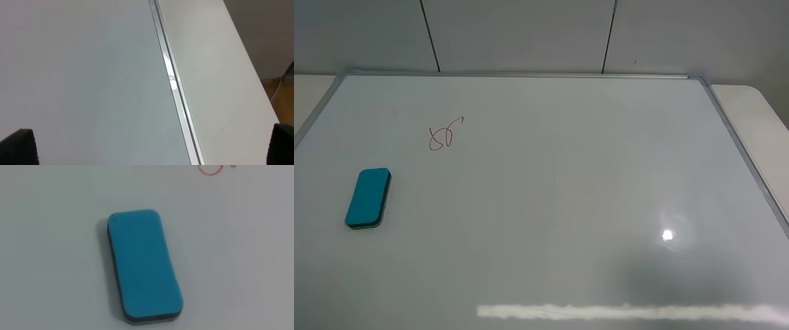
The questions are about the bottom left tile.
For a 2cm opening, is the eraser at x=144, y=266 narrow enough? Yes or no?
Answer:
no
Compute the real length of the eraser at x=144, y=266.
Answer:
approximately 10.5cm
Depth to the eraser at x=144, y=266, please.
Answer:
approximately 38.2cm
